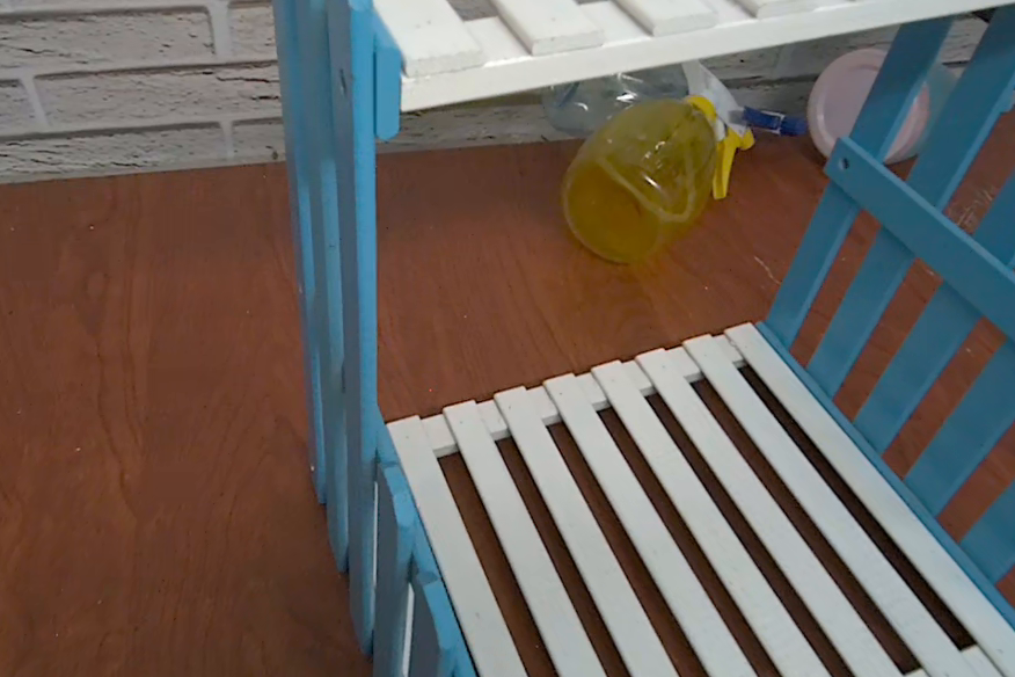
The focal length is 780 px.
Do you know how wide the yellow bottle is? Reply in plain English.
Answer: I'd say 3.5 in.
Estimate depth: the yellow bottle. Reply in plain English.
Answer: That's 20.6 in.
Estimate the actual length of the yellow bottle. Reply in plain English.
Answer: Estimated 5.2 in.
